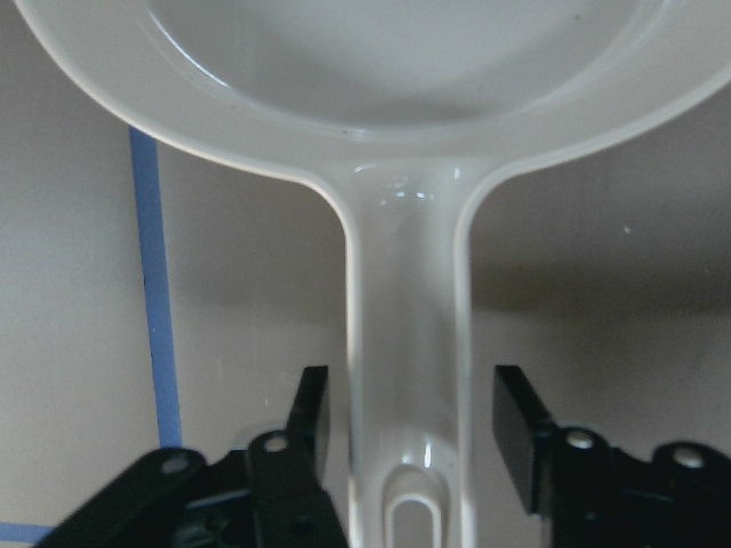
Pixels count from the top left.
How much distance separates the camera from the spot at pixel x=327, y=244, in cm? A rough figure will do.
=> 20 cm
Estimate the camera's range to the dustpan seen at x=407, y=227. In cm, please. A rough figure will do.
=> 16 cm
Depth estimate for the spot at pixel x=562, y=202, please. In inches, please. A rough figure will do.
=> 8 in
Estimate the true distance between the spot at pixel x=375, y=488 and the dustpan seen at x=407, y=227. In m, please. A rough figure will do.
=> 0.08 m
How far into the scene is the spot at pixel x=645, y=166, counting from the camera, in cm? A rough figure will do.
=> 19 cm
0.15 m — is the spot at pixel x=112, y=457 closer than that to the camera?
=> no
